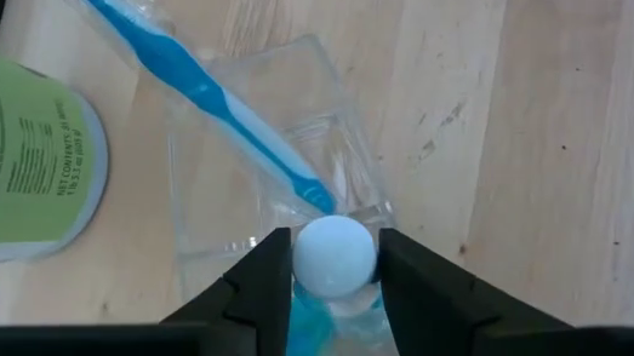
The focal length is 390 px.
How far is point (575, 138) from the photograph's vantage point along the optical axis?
0.177m

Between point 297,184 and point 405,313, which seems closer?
point 405,313

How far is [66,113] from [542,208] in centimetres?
23.0

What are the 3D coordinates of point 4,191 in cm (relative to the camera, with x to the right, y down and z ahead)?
(-12.9, 0.6, 15.4)

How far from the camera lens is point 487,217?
180 mm

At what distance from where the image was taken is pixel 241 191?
0.661 ft

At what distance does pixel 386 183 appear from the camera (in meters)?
0.189

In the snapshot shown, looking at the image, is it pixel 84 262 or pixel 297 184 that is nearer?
pixel 297 184

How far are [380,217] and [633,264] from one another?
0.105m

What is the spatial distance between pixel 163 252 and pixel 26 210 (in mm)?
66

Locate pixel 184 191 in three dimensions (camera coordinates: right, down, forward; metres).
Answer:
(-0.071, 0.007, 0.207)

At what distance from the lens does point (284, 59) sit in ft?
0.670

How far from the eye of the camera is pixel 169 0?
0.220 meters

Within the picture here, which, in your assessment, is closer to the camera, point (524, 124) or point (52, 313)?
point (524, 124)

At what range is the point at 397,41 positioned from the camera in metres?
0.195

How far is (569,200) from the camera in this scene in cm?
17.5

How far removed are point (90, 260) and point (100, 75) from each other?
0.107 metres
